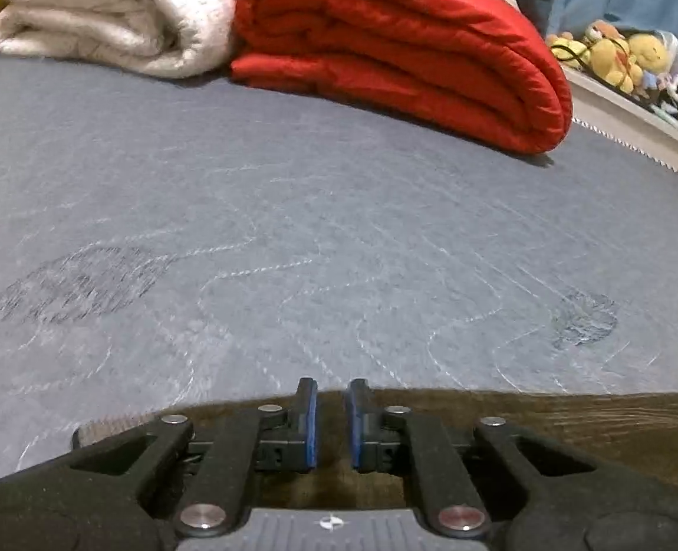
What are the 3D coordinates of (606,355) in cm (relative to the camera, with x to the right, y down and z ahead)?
(25.4, 7.5, 35.9)

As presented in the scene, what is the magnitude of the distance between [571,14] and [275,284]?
1.864 metres

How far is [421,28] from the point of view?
0.573 m

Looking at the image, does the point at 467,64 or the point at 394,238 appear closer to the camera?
the point at 394,238

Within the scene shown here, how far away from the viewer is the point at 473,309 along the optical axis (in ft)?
1.199

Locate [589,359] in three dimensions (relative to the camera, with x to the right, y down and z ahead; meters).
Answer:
(0.227, 0.075, 0.350)

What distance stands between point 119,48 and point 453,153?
1.900 ft

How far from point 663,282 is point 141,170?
2.266ft

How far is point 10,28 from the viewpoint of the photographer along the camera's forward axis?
1.920 feet

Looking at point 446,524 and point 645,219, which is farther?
point 645,219

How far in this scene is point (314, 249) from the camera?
37.6cm

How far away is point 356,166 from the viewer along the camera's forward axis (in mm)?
520

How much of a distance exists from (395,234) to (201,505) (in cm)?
37.8

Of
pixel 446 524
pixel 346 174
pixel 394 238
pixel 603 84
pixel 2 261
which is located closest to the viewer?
pixel 446 524

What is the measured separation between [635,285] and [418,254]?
12.75 inches

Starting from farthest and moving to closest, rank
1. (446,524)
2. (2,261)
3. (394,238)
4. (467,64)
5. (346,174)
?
1. (467,64)
2. (346,174)
3. (394,238)
4. (2,261)
5. (446,524)

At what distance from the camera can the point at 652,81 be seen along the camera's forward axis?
114.5cm

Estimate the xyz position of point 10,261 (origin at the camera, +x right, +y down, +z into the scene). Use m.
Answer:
(-0.257, -0.013, 0.277)

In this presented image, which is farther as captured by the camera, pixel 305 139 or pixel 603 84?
pixel 603 84

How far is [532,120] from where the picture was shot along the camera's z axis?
654 millimetres

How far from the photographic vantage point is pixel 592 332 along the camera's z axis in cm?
38.1

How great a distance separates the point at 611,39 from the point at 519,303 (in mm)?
1395

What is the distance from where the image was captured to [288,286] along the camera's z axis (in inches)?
13.09
